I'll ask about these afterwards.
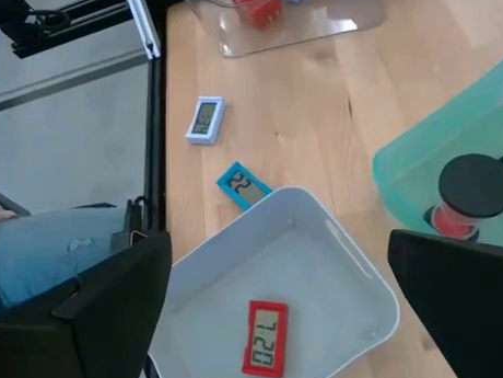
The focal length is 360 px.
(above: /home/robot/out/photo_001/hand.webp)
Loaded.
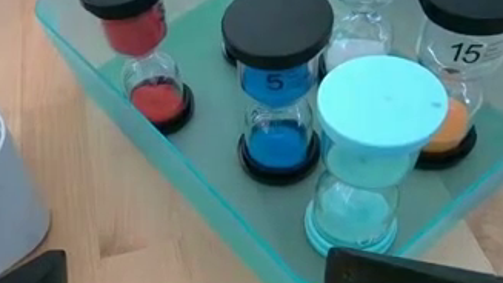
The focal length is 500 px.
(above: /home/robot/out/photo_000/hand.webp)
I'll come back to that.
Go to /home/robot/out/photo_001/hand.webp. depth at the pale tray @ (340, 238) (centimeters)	29.6
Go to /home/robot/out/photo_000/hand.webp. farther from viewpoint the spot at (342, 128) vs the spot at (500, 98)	spot at (500, 98)
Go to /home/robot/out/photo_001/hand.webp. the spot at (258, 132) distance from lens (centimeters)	43.0
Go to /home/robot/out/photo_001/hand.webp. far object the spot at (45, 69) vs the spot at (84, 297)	spot at (45, 69)
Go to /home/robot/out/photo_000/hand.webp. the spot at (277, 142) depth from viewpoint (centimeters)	27.3
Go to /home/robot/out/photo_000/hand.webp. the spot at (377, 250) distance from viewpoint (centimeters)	24.9
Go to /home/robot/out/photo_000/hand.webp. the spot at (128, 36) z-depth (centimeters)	25.4
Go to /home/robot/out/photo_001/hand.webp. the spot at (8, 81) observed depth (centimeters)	211.1
